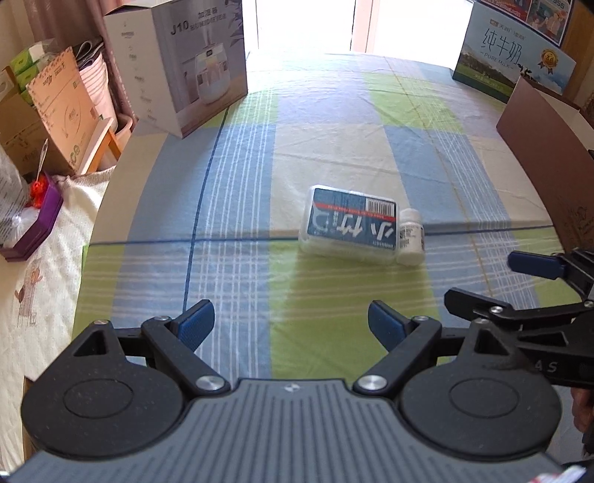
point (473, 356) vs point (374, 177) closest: Point (473, 356)
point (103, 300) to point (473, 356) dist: 274mm
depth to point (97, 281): 220mm
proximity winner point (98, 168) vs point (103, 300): Point (103, 300)
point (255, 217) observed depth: 260mm
